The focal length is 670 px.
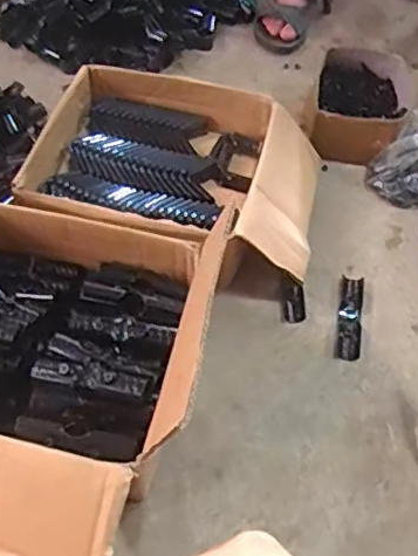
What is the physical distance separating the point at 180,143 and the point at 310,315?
35.4 centimetres

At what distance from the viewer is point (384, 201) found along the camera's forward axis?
42.46 inches

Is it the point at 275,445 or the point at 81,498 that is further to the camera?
the point at 275,445

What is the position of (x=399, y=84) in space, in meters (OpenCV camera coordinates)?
(0.345, -0.348, 1.178)

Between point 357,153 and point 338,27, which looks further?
point 338,27

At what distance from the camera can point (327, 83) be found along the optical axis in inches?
45.77

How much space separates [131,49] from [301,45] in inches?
13.45

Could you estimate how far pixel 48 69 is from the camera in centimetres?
122.5

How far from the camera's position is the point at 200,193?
3.315ft

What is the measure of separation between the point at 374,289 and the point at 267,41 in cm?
59.5

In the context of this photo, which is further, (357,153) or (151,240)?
(357,153)

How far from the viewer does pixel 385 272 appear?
3.290ft

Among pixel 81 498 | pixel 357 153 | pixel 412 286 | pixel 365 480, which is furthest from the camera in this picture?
pixel 357 153

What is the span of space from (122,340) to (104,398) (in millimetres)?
79

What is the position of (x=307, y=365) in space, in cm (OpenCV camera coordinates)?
(13.0, 11.4, 91.8)

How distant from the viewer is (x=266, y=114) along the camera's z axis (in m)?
1.011

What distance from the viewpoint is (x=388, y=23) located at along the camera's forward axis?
4.381 feet

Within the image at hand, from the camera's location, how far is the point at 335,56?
1.166m

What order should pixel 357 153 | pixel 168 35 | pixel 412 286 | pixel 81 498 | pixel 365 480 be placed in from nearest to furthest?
pixel 81 498 < pixel 365 480 < pixel 412 286 < pixel 357 153 < pixel 168 35

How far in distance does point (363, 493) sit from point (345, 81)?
688 mm

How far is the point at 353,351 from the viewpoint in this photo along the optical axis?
3.054ft

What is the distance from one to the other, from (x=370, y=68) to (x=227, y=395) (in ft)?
2.147

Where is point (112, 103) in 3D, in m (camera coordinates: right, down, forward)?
(-0.160, -0.289, 1.074)
